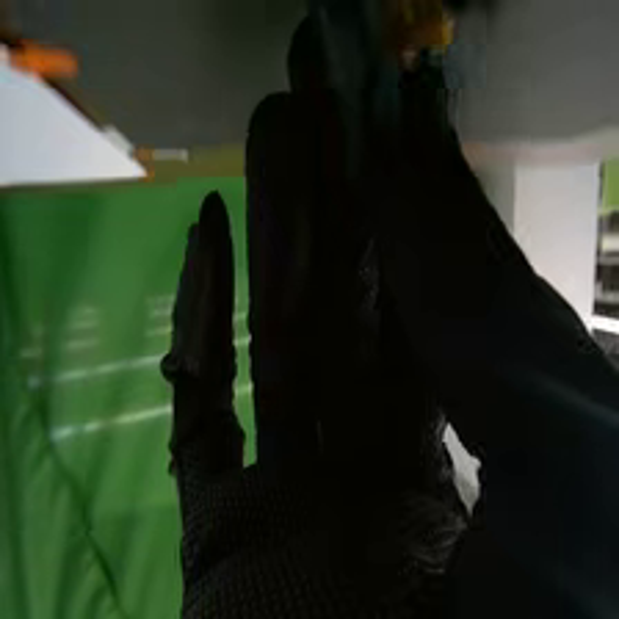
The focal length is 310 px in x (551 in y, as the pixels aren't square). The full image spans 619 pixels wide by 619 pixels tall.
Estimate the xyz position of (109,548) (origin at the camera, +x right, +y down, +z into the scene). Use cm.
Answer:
(-78.4, 52.4, 119.3)

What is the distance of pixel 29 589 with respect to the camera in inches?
43.21

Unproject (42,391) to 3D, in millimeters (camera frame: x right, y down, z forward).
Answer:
(-942, 165, 1080)

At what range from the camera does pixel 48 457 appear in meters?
1.096

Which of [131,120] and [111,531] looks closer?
[131,120]

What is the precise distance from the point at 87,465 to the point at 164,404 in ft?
0.935

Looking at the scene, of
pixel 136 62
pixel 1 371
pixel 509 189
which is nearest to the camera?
pixel 136 62

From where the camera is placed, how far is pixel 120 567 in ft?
3.976

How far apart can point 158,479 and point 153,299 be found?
0.411 m

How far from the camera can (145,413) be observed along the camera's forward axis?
1218 mm

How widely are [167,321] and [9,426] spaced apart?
524 mm

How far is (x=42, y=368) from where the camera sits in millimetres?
1077

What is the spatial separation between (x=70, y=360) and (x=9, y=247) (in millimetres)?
271

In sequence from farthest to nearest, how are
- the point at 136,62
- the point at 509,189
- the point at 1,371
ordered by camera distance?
the point at 509,189
the point at 1,371
the point at 136,62

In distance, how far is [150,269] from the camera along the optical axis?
3.882ft

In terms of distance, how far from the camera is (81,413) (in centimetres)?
113.1

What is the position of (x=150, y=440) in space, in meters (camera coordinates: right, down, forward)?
(-0.642, 0.298, 1.232)

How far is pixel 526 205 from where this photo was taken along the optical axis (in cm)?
248.7

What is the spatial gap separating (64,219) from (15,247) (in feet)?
0.494

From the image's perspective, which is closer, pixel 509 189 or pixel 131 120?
pixel 131 120

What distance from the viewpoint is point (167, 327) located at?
4.016 ft

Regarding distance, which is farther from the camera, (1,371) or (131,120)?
(1,371)

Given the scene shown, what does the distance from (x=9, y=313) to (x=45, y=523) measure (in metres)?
0.433
